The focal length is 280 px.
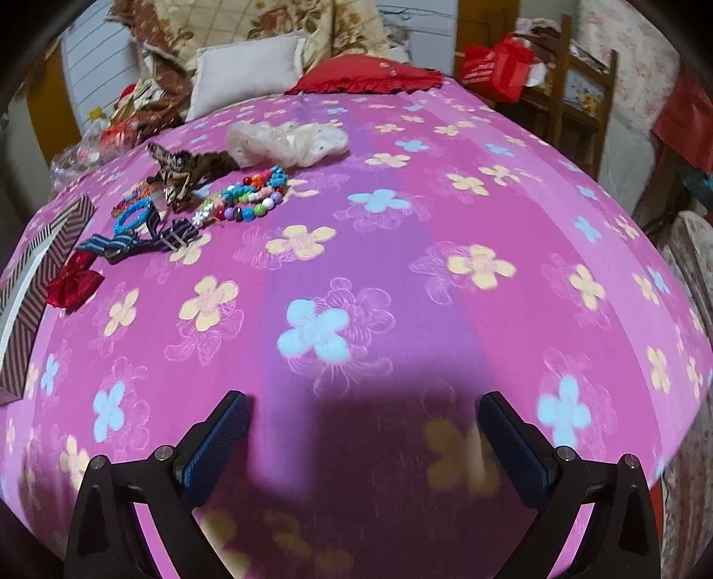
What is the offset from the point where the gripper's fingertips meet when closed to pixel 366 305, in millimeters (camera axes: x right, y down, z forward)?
(3, -42, 15)

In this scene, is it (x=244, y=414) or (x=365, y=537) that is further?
(x=244, y=414)

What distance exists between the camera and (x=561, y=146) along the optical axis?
674 mm

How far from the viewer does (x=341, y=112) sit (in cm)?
36.2

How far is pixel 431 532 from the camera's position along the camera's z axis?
82 mm

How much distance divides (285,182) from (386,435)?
22.1 centimetres

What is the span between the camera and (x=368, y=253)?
166 millimetres

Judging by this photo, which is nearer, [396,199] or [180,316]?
[180,316]

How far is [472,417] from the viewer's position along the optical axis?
4.31 inches

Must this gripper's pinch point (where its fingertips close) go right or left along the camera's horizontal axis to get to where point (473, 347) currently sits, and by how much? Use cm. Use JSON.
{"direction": "right", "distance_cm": 5.7}

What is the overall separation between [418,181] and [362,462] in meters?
0.220

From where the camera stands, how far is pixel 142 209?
0.229m

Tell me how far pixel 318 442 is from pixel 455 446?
2.28 inches

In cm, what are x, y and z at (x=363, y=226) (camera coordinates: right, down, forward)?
(0.3, -6.1, 18.1)

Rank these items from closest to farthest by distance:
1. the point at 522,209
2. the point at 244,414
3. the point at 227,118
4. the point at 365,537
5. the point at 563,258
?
the point at 365,537 < the point at 244,414 < the point at 563,258 < the point at 522,209 < the point at 227,118

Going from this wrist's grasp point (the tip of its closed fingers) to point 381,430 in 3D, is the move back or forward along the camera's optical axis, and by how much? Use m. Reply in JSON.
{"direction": "back", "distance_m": 0.020}

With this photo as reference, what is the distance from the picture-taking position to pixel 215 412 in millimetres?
88

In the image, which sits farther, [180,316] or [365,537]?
[180,316]

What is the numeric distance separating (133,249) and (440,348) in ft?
0.878

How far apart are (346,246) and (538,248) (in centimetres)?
14.4

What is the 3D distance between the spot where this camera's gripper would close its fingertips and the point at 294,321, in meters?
0.050

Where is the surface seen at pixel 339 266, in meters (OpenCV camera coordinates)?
(-0.012, -0.030, 0.161)

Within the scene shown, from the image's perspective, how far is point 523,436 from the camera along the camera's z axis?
73 millimetres

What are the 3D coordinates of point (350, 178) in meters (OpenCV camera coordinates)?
(-0.007, -0.122, 0.221)

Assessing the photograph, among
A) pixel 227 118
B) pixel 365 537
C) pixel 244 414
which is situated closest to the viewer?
pixel 365 537

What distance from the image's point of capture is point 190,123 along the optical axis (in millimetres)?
480

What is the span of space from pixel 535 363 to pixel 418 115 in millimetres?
425
